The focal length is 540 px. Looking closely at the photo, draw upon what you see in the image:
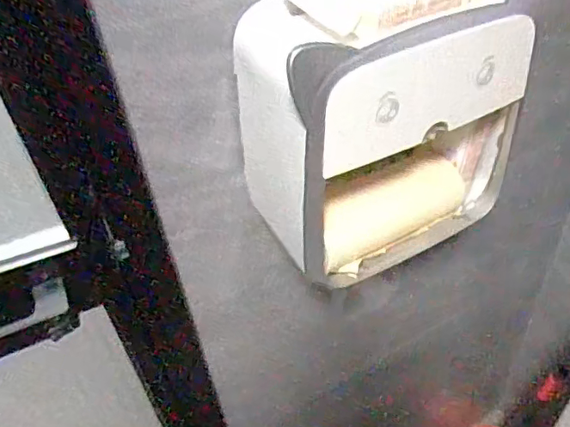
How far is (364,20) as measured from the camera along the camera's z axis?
364 mm

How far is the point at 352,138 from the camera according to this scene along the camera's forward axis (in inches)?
14.72

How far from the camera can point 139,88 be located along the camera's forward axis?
429 millimetres

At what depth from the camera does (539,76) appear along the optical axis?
857 mm

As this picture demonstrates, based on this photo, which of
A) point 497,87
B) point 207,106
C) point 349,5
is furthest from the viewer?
point 207,106

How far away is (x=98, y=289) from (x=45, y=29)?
212 mm

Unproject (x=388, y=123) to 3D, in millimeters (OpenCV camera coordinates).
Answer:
(73, -63, 377)

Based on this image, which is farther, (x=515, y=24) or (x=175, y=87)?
(x=175, y=87)

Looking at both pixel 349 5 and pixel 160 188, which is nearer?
pixel 349 5

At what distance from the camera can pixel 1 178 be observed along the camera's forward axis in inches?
17.42

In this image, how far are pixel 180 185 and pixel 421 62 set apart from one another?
242mm

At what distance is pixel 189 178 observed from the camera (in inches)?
19.58

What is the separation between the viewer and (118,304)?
499 mm

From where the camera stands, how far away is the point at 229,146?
0.503 m

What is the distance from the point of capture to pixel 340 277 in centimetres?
48.5

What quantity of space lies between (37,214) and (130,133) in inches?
4.65

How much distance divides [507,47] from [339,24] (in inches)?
5.20

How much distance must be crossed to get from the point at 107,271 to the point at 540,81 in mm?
734

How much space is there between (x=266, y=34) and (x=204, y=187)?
0.153m

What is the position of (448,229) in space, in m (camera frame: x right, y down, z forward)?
(0.162, 0.016, 0.523)

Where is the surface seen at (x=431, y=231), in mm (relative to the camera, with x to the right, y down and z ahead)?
(142, 17, 512)

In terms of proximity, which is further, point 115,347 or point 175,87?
point 115,347

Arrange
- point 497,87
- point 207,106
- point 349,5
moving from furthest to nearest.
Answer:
point 207,106, point 497,87, point 349,5
